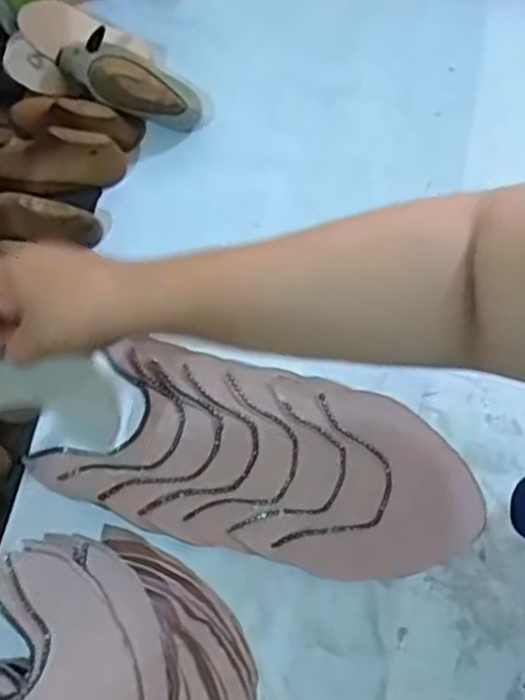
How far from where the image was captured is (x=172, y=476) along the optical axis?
666mm

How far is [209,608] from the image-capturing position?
2.035 feet

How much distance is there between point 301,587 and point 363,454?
5.04 inches

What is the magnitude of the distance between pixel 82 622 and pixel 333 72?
1.929 feet

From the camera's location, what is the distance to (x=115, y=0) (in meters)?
0.834

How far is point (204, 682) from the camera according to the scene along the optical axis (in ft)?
1.936

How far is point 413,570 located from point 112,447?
296 mm

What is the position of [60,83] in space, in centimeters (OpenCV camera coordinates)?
(-20.0, -26.6, 79.5)

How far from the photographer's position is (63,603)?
0.601 meters

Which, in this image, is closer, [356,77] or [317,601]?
[317,601]

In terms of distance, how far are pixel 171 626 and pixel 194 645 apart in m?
0.025

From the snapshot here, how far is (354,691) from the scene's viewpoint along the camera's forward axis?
0.586 m

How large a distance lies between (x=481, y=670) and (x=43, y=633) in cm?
36.1

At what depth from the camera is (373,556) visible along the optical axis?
0.616m

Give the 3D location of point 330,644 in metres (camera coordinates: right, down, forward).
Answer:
(0.059, 0.253, 0.602)

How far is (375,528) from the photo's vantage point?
0.623 meters

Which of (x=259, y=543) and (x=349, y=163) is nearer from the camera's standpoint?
(x=259, y=543)

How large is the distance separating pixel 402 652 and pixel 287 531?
14.1 centimetres

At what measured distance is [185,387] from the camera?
0.690 metres

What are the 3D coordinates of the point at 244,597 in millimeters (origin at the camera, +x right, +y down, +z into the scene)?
(-14, 217, 623)
